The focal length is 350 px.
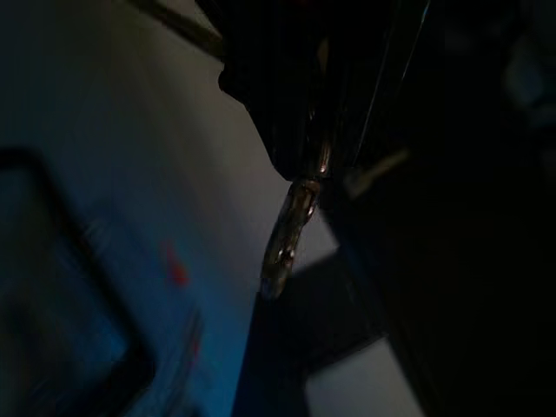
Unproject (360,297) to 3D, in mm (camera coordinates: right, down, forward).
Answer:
(201, 202, 836)

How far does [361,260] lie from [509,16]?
69.0 cm

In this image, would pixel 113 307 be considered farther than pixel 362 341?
No

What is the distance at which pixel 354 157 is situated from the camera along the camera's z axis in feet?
0.287

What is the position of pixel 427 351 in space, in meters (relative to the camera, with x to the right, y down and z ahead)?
(0.363, 0.332, 0.828)

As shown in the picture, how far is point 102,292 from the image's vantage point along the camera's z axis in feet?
0.519

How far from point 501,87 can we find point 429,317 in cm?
58.3

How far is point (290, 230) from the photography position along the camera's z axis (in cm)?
9.8

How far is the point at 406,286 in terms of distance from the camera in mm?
827

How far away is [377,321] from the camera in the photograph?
2.738ft

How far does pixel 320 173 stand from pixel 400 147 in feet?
2.607

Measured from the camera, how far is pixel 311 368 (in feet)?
2.740

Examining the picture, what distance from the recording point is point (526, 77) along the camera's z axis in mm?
821

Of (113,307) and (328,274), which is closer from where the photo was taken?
(113,307)

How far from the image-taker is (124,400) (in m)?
0.137

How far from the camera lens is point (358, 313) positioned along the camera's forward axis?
2.746 feet

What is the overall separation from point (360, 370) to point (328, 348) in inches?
3.68

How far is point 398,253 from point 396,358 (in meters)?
0.258

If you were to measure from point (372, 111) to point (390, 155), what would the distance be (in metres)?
0.796

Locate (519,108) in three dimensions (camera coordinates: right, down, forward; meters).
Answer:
(0.581, -0.256, 0.821)
